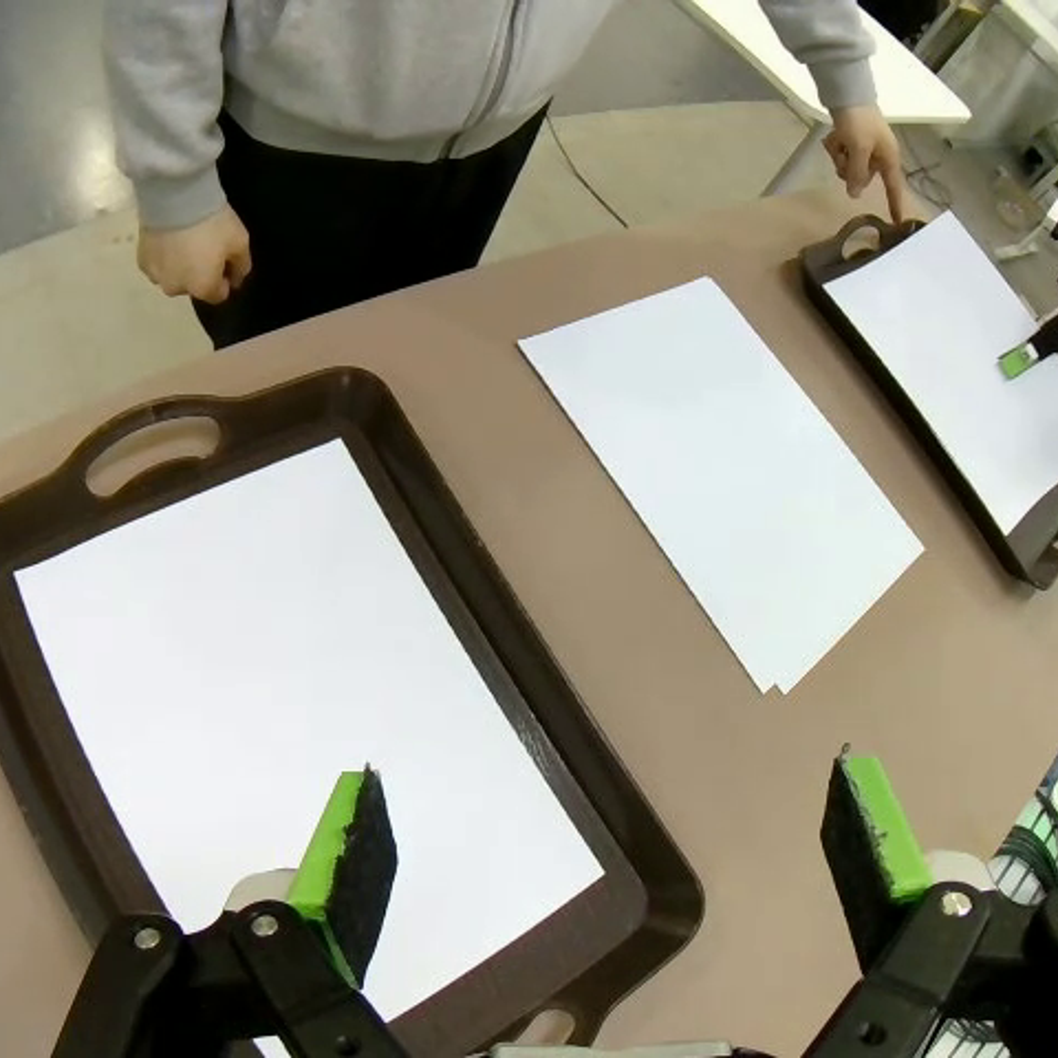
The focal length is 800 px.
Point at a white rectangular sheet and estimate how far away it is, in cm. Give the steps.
Pixel: (787, 541)
Edge pixels: (621, 306), (847, 627)
Size in pixels = sqrt((847 - 621)**2 + (627 - 306)**2) = 393 px
Real size ~ 30.0 cm
Distance = focal length * real size / size in pixels = 800 * 30.0 / 393 = 61.1 cm
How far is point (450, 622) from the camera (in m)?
0.443
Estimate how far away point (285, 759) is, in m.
0.375
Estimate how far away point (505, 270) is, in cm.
57.5
